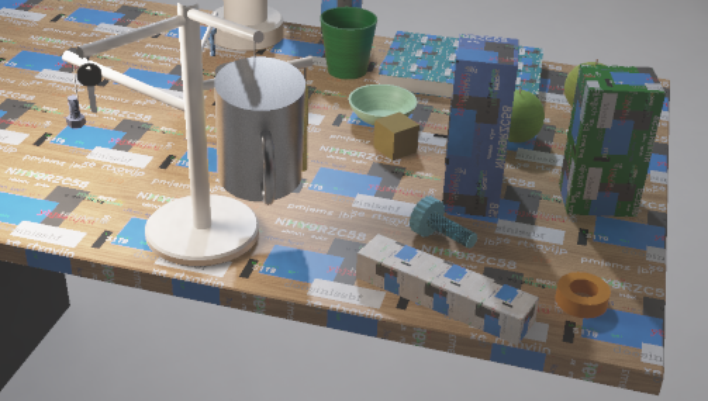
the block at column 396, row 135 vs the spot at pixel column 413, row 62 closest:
The block at column 396, row 135.
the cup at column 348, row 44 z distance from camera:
1.49 metres.
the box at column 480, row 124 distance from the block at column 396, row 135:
0.18 metres.
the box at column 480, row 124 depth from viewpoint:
1.16 metres.
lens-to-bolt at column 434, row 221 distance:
1.17 metres.
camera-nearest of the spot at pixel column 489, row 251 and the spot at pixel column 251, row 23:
The spot at pixel column 489, row 251.
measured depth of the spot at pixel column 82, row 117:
1.16 metres.
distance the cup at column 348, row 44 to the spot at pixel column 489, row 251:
0.46 metres.
